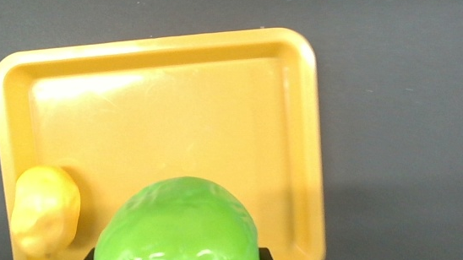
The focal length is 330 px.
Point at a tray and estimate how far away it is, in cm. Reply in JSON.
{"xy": [218, 107], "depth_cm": 35.8}
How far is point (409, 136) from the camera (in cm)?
35.7
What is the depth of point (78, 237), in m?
0.374
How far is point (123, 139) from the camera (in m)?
0.363
